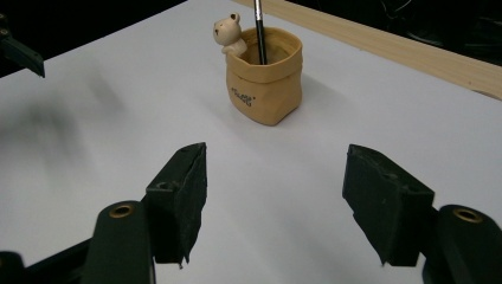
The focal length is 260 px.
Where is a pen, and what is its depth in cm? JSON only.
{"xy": [258, 15], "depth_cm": 26.3}
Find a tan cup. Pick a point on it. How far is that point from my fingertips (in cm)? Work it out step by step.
Where the fingertips would meet: at (271, 156), depth ≈ 11.2 cm
Tan cup: at (264, 85), depth ≈ 24.3 cm
Forward = object depth - fingertip depth = 24.3 - 11.2 = 13.1 cm
Right of the fingertips ≈ 0.4 cm
Down from the fingertips ≈ -5.9 cm
Distance = √(forward² + right² + down²) = √(13.1² + 0.4² + (-5.9)²) = 14.4 cm
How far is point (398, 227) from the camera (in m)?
0.069
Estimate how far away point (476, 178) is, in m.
0.214
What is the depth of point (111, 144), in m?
0.301
